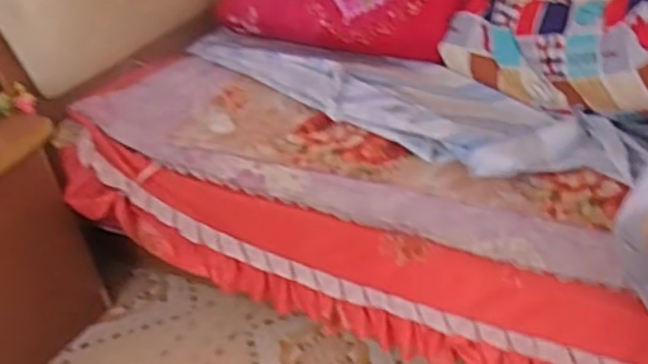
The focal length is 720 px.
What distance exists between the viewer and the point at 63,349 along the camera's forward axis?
6.027 feet

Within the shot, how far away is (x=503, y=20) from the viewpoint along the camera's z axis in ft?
5.238

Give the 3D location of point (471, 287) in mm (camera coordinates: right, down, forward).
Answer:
(269, 191, 1285)

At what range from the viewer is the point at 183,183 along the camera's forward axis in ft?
5.294

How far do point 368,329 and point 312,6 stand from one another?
32.83 inches

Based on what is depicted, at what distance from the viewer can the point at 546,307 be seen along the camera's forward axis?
1236 millimetres

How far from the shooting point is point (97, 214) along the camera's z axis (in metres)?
1.715

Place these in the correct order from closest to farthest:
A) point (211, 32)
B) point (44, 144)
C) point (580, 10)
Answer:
point (580, 10) → point (44, 144) → point (211, 32)

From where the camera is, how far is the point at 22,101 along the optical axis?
167.8 cm

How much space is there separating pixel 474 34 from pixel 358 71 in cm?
30.5

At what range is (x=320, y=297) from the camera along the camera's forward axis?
1.549m

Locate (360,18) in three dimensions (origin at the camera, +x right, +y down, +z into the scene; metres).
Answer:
(0.097, -0.413, 1.811)

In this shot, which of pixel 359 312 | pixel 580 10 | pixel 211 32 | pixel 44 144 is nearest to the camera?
pixel 580 10

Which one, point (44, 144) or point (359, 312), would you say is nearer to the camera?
point (359, 312)

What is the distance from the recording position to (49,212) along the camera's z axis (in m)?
1.718

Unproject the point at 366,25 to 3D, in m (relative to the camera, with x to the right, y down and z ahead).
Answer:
(0.113, -0.393, 1.805)

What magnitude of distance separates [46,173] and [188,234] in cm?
32.1

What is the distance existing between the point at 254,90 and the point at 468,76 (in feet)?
1.719

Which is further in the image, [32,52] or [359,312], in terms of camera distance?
[32,52]

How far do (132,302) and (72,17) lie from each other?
0.714 meters

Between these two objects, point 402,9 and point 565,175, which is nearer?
point 565,175

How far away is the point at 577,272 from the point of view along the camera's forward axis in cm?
117.5

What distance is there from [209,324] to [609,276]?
1.044 m
